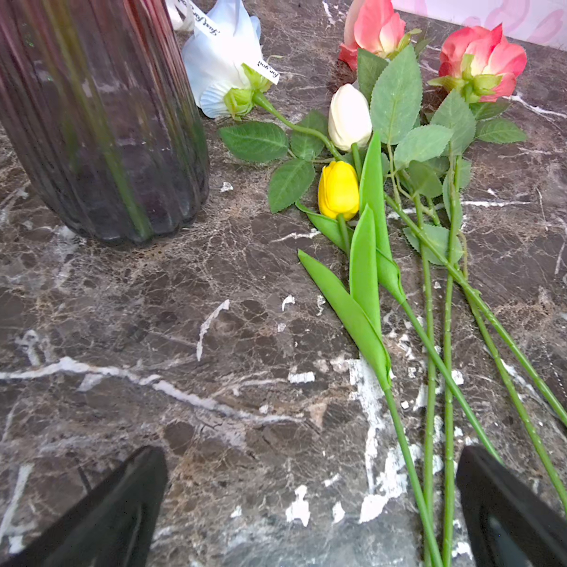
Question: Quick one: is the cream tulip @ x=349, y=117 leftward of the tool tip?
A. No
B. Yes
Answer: A

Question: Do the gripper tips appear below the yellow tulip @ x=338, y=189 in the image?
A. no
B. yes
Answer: B

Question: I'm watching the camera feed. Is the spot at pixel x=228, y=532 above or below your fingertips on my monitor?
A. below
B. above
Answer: A

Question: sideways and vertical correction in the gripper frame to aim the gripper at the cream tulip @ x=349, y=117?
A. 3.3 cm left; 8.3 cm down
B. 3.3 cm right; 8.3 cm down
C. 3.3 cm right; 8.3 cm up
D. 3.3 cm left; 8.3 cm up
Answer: C

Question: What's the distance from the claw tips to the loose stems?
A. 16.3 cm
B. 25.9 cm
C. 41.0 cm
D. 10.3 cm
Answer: A

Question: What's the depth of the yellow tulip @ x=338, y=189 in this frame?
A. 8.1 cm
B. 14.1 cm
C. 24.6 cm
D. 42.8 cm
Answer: C

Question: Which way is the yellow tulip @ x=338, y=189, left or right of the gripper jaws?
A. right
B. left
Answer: A

